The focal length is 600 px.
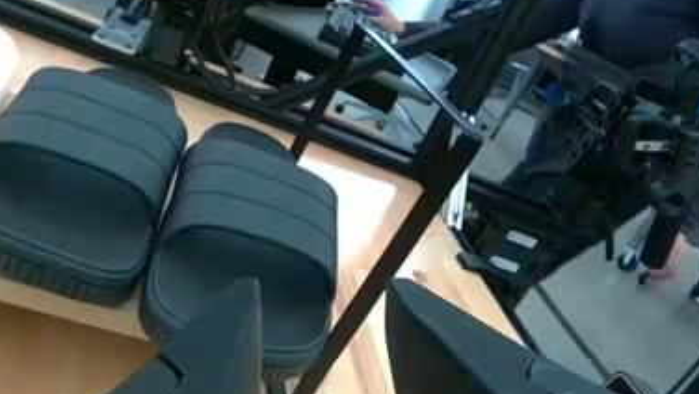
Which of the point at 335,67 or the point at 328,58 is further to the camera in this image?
the point at 328,58

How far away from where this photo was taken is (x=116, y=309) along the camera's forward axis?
25.3cm

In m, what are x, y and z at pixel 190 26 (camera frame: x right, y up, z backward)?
(-0.183, 0.196, -0.674)

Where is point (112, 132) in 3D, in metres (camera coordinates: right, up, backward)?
(-0.115, 0.031, -0.279)

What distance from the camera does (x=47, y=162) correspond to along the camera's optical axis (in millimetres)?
256

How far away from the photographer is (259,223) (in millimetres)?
275

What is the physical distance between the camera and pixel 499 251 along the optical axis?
871 mm

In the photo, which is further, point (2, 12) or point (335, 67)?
point (2, 12)

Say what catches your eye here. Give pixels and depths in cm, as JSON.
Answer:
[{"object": "black slides", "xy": [155, 207], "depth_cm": 27.0}]

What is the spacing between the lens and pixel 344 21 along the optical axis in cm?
113.7

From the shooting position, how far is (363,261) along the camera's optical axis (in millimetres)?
521

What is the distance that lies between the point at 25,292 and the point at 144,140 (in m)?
0.09

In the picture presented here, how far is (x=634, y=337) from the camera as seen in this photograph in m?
3.19

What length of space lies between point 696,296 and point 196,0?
423.7 centimetres

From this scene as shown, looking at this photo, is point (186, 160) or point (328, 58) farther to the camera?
point (328, 58)

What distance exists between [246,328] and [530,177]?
2.944 feet

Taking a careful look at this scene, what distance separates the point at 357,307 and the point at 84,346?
0.14 m

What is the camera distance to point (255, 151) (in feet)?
1.04
